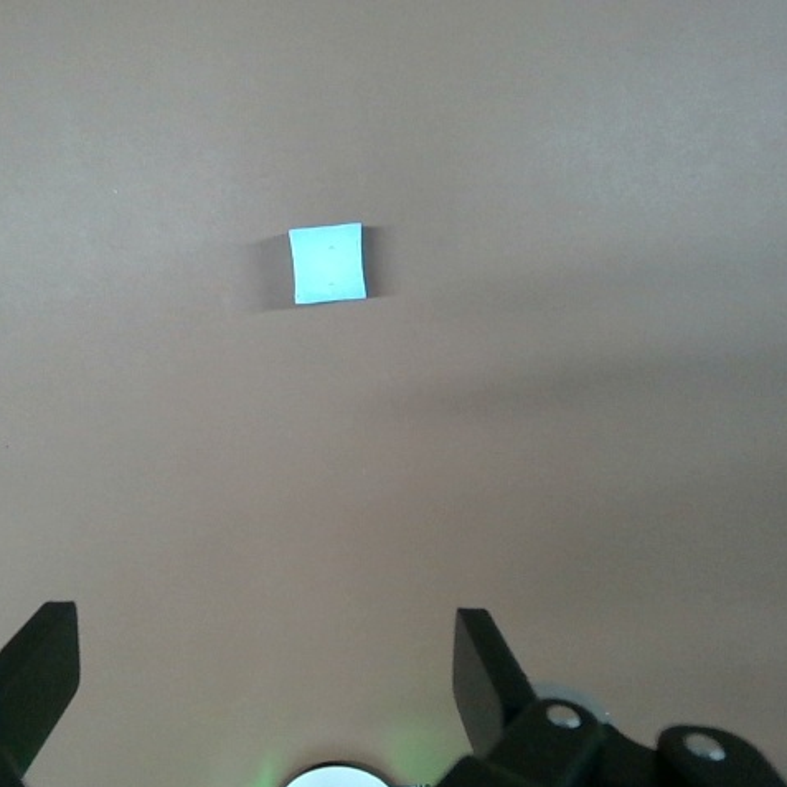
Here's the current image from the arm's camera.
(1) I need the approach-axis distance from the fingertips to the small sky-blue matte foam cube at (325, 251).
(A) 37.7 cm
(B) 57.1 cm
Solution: A
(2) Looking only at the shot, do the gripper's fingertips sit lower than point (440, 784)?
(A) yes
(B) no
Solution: B
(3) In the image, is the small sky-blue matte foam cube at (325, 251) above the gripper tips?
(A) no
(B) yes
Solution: B
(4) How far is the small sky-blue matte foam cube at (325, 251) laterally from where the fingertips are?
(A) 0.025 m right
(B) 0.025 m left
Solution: A
